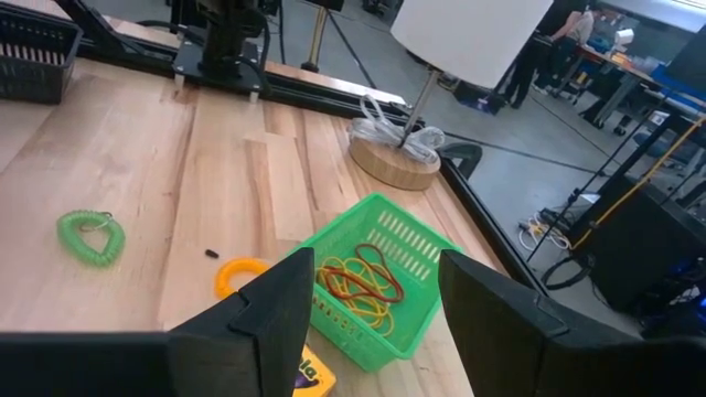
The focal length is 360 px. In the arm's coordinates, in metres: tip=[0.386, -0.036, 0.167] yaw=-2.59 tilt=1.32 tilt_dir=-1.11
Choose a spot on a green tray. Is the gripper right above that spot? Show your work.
Green tray: at (375, 283)
Where the gripper would land: below the picture
Offset right in the picture ≈ 0.077 m
Offset up in the picture ≈ 0.157 m
Picture right, in the arm's axes = (cos(yaw), sin(yaw)) = (cos(-2.59), sin(-2.59)) = (-0.852, -0.524)
Picture up, in the arm's axes = (-sin(yaw), cos(yaw)) = (0.524, -0.852)
Move = offset right × picture right + offset up × picture up = 0.077 × (-0.852, -0.524) + 0.157 × (0.524, -0.852) = (0.017, -0.174) m
Goal = tip + move = (0.386, -0.036) + (0.017, -0.174) = (0.403, -0.210) m
Distance to move = √(0.017² + (-0.174)²) = 0.175 m
Lined up (within 0.02 m)? 0.175 ≥ 0.02, so no
